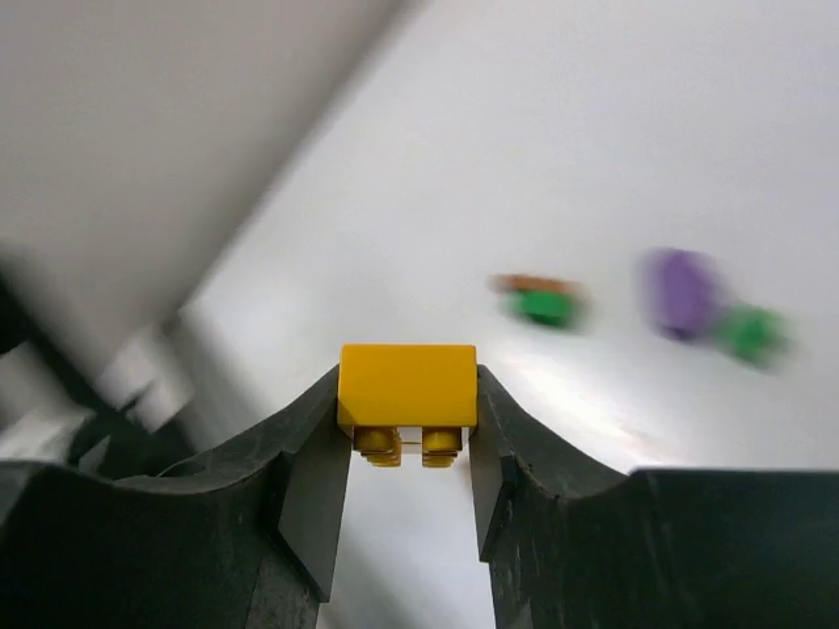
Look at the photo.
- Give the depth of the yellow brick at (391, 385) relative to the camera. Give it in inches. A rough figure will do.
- About 5 inches
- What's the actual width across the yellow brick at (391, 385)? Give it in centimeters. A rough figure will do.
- About 2 centimeters
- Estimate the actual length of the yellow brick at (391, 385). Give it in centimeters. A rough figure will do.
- About 3 centimeters
